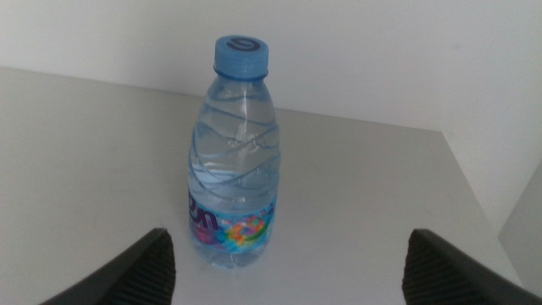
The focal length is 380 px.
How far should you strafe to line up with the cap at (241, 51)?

0.9 inches to the left

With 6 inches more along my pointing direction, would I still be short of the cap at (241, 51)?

no

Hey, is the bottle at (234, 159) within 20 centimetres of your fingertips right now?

yes

